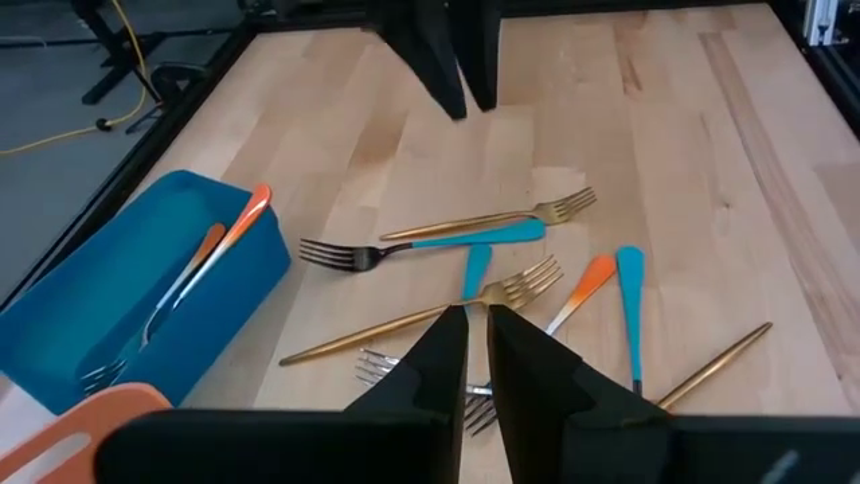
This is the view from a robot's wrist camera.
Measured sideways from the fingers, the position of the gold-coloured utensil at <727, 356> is 179mm to the right.
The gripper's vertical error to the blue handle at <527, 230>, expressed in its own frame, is 57mm down.
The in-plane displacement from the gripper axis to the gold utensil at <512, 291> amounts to 49mm to the right and 89mm down.
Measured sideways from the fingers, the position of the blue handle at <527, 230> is 68mm to the right.
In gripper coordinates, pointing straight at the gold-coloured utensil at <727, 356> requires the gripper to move down.
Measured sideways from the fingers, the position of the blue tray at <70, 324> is 295mm to the left.
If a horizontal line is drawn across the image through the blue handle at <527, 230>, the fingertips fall below it.
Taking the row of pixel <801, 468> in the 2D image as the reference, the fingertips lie above it.
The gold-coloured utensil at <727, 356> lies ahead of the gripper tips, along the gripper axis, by 142mm.
